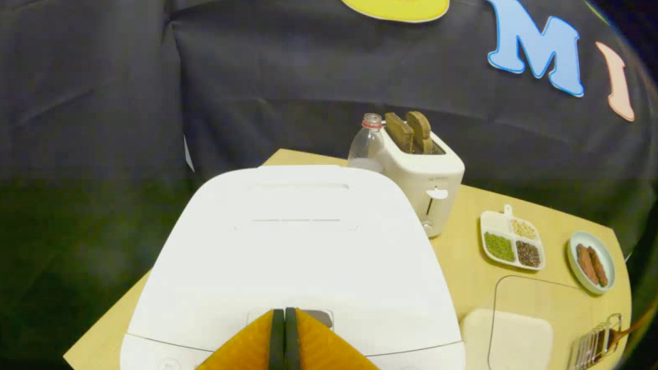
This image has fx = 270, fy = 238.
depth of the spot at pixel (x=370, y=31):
60 centimetres
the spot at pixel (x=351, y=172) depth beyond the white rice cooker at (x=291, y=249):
9 centimetres
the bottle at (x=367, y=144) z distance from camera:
46 centimetres
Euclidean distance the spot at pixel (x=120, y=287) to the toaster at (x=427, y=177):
102 centimetres
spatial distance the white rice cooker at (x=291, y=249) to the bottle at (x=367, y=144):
30 centimetres
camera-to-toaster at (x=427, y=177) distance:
42 centimetres
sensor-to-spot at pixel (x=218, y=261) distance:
19 centimetres
